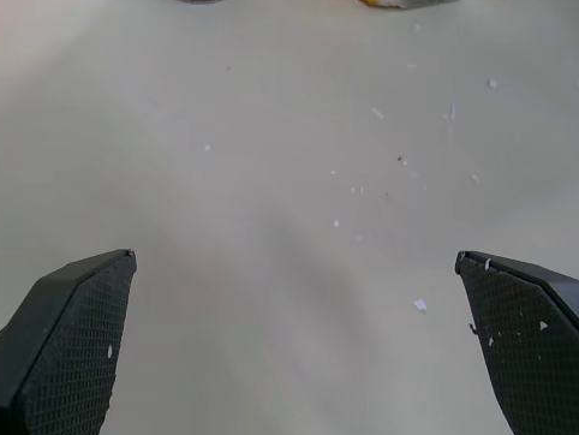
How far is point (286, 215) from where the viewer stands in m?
0.18

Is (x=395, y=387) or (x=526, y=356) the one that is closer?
(x=526, y=356)

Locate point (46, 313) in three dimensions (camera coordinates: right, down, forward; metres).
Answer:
(-0.035, 0.014, 0.066)

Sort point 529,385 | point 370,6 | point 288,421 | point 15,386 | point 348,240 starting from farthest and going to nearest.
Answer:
point 370,6 → point 348,240 → point 288,421 → point 529,385 → point 15,386

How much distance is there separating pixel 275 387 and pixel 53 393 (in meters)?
0.10

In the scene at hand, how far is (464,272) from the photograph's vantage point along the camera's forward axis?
103 mm

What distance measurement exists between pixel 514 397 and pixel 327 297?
0.293 feet

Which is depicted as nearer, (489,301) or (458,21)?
(489,301)

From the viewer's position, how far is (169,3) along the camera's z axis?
0.763 ft

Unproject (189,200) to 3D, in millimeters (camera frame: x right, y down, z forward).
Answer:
(-38, -6, 176)

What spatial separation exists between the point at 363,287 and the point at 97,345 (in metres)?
0.11

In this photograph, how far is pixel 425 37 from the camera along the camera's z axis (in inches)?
10.33

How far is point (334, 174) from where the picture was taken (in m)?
0.20

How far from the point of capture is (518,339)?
0.272 ft

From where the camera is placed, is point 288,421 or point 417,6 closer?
point 288,421

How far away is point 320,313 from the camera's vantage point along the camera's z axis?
165 millimetres

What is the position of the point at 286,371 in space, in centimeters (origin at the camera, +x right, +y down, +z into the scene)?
(-0.1, 4.9, 15.1)

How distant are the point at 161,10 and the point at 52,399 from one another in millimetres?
212

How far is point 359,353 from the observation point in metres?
0.16

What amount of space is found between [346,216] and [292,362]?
0.206 feet

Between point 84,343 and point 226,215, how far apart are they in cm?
10.7

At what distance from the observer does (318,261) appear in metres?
0.18

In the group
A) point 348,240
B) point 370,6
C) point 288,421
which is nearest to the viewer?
point 288,421
